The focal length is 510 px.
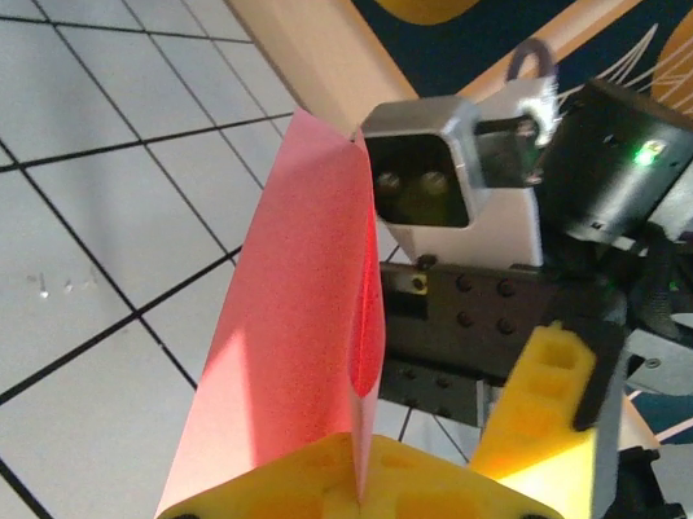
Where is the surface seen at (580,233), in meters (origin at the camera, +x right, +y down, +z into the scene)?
(0.087, -0.010, 0.191)

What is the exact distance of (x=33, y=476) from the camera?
0.20 metres

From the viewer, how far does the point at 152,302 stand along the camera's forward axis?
294 millimetres

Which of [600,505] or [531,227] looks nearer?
[600,505]

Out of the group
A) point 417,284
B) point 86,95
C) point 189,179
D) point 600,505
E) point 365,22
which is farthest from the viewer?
point 365,22

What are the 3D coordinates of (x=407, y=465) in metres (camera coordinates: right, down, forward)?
(0.009, 0.032, 0.077)

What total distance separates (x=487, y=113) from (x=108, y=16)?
1.200 feet

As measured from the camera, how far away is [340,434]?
3.56 inches

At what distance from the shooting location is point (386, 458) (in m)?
0.08

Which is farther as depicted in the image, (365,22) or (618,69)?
(365,22)

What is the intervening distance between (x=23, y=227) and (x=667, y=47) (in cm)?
62.6

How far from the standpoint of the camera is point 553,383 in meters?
0.14

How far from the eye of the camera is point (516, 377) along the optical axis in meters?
0.14

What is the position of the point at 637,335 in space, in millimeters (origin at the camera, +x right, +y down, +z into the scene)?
(99, 26, 173)

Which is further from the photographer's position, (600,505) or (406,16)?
(406,16)

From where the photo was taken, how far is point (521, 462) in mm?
127

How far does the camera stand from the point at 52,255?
0.26 metres

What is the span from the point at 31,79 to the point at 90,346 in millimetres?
177

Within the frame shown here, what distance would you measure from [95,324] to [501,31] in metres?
0.55

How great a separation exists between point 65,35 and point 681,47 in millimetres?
588

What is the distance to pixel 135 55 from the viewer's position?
412mm

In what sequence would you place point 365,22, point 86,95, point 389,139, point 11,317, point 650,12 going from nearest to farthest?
point 389,139 → point 11,317 → point 86,95 → point 650,12 → point 365,22

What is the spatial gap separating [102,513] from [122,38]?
35.4 centimetres
